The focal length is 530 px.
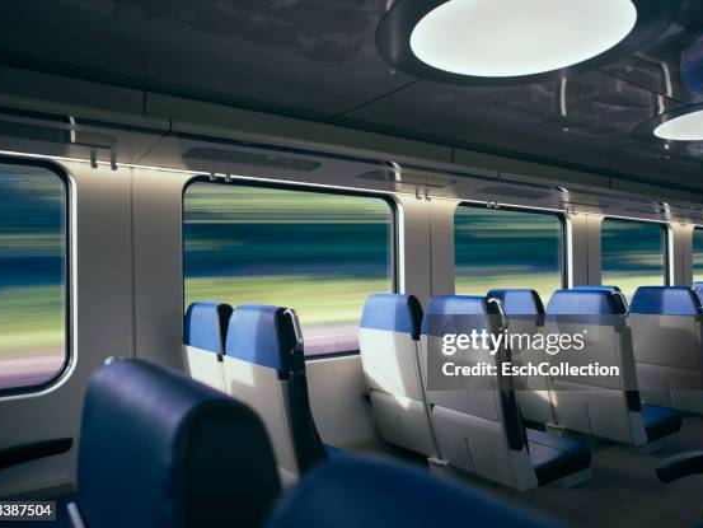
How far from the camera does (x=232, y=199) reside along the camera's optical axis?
13.5 ft

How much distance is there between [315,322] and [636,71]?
118 inches

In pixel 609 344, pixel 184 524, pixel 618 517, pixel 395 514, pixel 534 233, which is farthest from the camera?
pixel 534 233

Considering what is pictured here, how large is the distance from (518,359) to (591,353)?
0.73 m

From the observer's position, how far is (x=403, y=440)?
147 inches

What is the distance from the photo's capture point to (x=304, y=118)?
11.8 feet

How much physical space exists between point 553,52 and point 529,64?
0.17 m

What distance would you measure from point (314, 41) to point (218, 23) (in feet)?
1.49

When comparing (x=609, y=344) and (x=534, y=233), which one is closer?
(x=609, y=344)

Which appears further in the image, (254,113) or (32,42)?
(254,113)

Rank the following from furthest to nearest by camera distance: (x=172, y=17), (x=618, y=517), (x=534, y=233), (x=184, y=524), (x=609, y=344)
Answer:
1. (x=534, y=233)
2. (x=609, y=344)
3. (x=618, y=517)
4. (x=172, y=17)
5. (x=184, y=524)

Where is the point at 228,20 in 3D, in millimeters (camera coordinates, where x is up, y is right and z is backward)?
(1050, -533, -2278)

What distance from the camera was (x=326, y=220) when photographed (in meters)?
4.71

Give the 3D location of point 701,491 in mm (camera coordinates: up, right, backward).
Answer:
(-1432, 2200, -3283)

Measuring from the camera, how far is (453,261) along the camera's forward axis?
5181 millimetres

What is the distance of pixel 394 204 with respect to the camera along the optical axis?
4.91 metres

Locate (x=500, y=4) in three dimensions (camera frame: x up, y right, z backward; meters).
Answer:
(0.99, 0.57, -2.00)

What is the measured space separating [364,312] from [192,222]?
55.7 inches

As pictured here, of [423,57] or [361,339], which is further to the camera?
[361,339]

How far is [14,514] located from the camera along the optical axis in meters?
2.47

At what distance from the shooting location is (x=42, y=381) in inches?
123

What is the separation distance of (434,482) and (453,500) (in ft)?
0.10

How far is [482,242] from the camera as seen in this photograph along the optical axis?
594 centimetres
